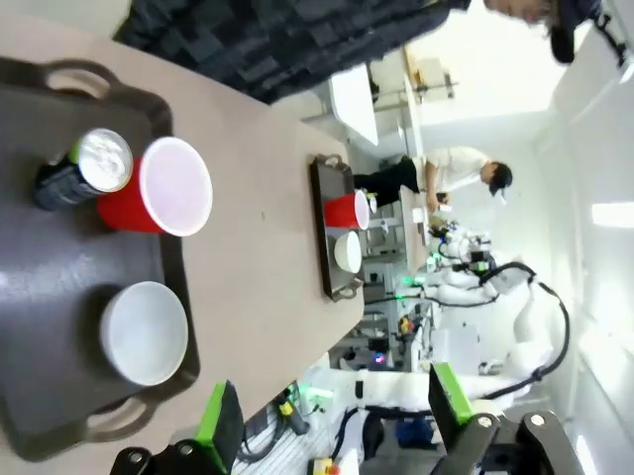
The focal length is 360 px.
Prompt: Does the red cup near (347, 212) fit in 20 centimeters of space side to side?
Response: Yes.

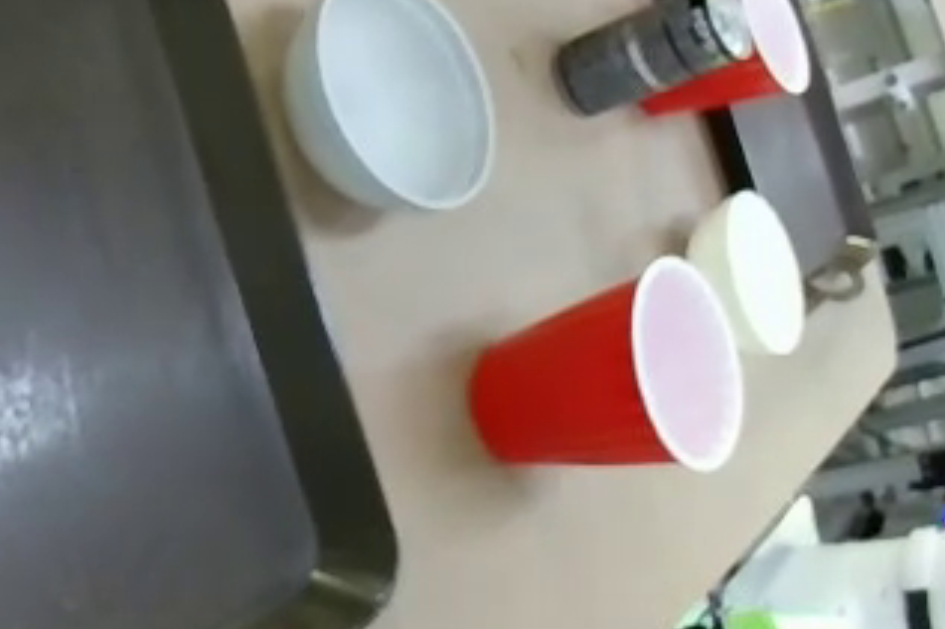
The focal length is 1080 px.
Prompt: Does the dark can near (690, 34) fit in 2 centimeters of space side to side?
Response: No.

